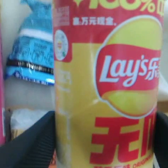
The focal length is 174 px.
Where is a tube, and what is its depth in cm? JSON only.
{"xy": [107, 88], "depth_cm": 7.7}
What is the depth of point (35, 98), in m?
0.289
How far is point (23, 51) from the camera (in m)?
0.263
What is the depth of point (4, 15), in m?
0.305
